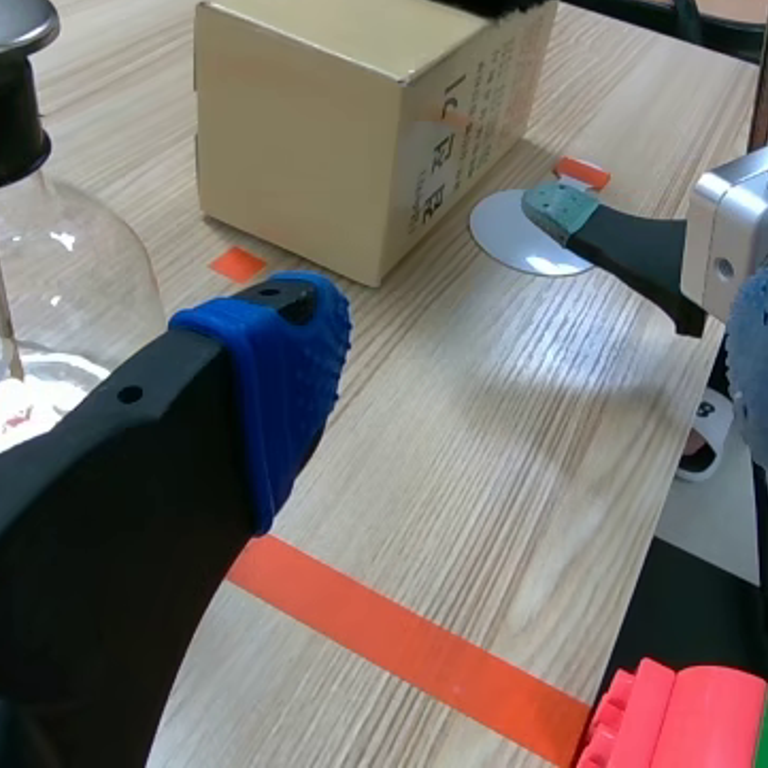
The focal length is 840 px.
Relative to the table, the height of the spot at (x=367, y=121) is 8.2 cm.
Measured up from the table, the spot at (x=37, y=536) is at 17.7 cm.
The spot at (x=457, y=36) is 10.4 cm above the table.
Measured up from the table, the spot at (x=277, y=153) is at 5.1 cm.
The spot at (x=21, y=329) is 7.4 cm above the table.
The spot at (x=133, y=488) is 17.0 cm above the table.
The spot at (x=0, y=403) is 5.4 cm above the table.
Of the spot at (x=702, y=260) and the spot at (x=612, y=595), the spot at (x=702, y=260) is higher.
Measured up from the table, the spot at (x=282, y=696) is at 0.0 cm.
